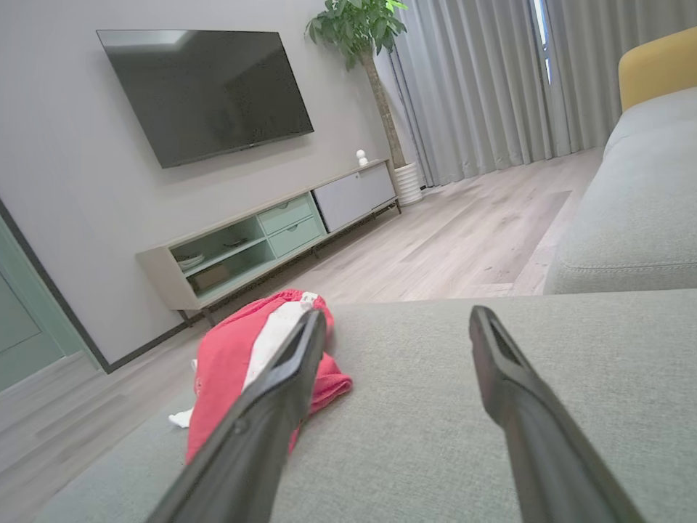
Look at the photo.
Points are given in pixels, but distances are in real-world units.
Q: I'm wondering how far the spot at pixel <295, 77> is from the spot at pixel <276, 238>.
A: Around 4.6 feet.
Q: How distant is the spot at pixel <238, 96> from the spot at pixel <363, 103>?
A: Around 4.4 feet.
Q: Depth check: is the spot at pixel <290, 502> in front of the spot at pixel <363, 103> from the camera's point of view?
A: Yes.
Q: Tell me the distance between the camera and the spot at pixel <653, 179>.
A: Around 2.0 feet.
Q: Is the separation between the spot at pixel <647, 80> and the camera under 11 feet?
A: Yes.
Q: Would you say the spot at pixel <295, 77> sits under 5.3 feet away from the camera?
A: No.
